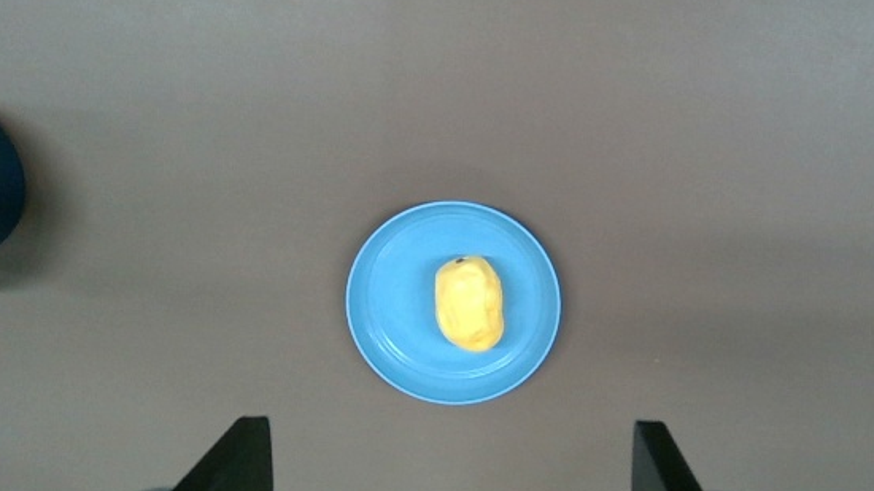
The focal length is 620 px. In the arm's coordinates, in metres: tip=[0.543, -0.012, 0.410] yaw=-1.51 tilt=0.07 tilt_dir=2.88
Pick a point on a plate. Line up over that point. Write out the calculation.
Plate: at (390, 291)
Spot straight below the gripper: (491, 194)
Gap right in the image ≈ -0.099 m
Gap up in the image ≈ -0.092 m
Image right, in the arm's axes = (cos(yaw), sin(yaw)) = (cos(-1.51), sin(-1.51)) = (0.061, -0.998)
Image up, in the arm's axes = (-sin(yaw), cos(yaw)) = (0.998, 0.061)
Move = gap right · image right + gap up · image up = -0.099 · (0.061, -0.998) + (-0.092) · (0.998, 0.061) = (-0.098, 0.093) m
New position = tip + move = (0.543, -0.012) + (-0.098, 0.093) = (0.445, 0.081) m
Distance to move = √((-0.098)² + 0.093²) = 0.135 m
Lined up already (within 0.02 m)? 0.135 ≥ 0.02, so no
